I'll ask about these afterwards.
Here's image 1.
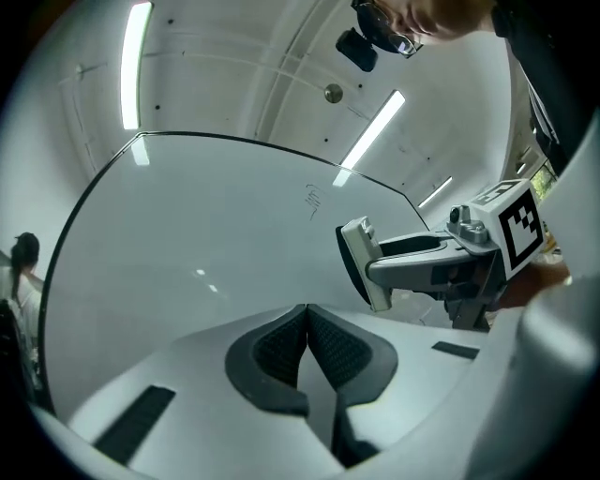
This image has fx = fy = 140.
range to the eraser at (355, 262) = 148 mm.
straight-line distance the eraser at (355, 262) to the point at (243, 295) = 138 mm.
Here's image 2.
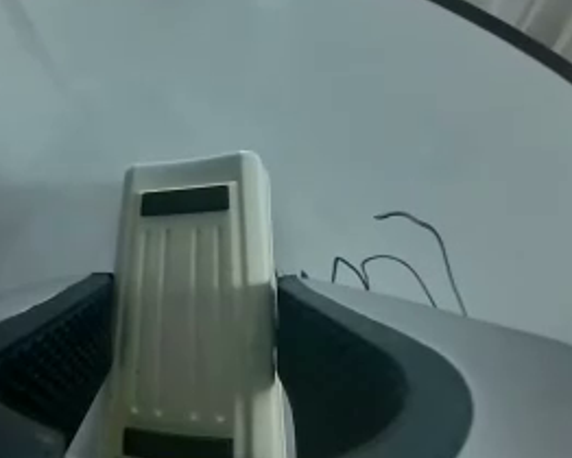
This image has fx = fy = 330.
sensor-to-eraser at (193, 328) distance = 99 mm.
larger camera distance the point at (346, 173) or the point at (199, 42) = The point at (199, 42).
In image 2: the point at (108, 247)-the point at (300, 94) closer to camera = The point at (108, 247).
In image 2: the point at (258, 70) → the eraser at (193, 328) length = 142 mm.
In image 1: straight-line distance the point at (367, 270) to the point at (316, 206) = 200 mm.
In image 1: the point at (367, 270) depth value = 138 mm.
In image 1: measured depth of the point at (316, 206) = 305 mm.
